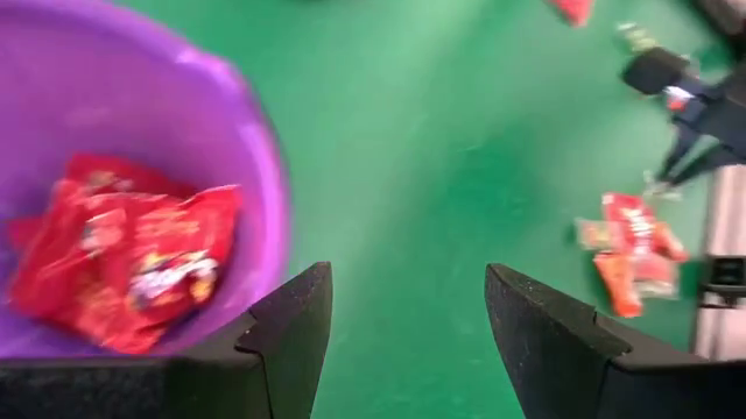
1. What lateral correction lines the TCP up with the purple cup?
13 centimeters to the left
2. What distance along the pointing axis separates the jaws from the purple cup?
about 8 centimeters
